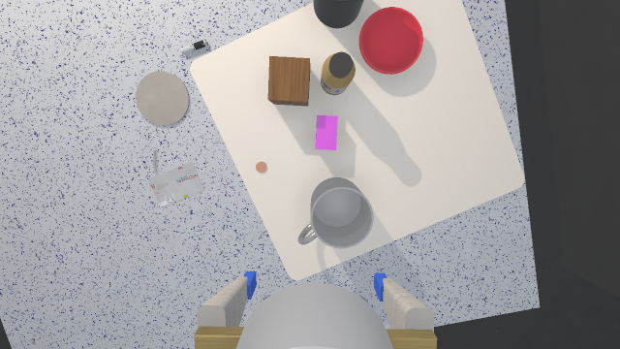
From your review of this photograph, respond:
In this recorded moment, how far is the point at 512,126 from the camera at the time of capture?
19.41 inches

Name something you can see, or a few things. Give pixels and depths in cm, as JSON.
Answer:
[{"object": "block", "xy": [326, 132], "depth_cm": 46.1}, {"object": "mug", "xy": [338, 214], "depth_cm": 51.2}, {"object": "card", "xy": [175, 184], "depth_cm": 51.1}, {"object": "bottle", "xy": [337, 73], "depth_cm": 37.3}, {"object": "bowl", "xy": [390, 40], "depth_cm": 47.2}, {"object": "coin", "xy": [261, 167], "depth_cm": 50.4}]

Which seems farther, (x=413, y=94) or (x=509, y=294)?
(x=509, y=294)

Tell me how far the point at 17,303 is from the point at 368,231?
2.181 feet

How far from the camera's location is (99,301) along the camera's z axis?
54.3 cm

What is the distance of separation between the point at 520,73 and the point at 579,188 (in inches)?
10.97

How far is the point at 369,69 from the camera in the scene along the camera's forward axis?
19.00 inches

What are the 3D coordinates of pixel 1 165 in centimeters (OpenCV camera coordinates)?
(-54.2, -1.6, 51.1)

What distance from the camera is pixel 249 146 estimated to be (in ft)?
1.646

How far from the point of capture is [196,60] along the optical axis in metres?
0.483

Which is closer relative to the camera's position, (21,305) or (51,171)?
(51,171)

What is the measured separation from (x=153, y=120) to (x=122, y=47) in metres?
0.129

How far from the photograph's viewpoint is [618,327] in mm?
1466

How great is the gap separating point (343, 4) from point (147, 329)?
25.48 inches

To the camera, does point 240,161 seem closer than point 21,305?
Yes

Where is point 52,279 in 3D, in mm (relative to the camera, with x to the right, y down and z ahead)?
(-476, 195, 538)

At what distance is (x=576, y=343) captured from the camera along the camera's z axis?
1481 millimetres

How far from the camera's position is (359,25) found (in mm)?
474
